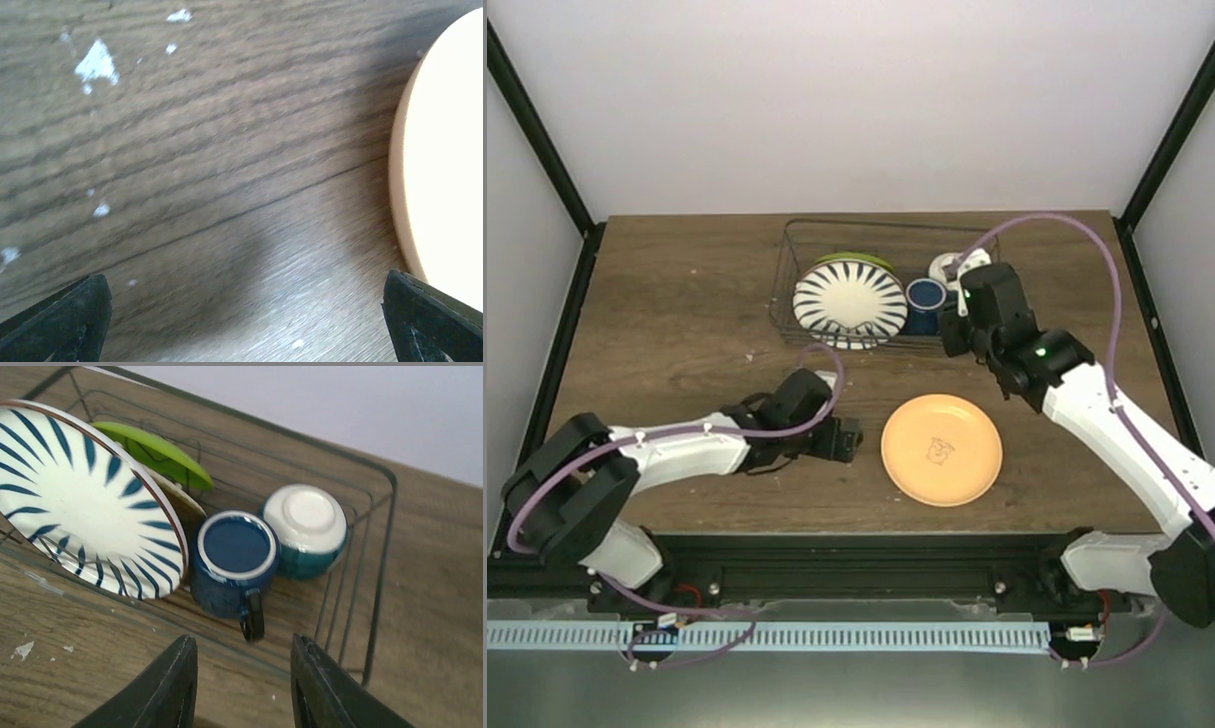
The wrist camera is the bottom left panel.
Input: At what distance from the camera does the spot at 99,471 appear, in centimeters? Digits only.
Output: 21.9
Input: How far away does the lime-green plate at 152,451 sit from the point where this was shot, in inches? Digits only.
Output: 12.1
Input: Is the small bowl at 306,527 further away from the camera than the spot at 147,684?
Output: Yes.
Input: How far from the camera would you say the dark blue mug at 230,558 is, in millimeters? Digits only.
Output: 258
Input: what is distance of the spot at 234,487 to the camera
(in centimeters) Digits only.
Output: 43.3
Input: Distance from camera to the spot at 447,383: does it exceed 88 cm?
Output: No.
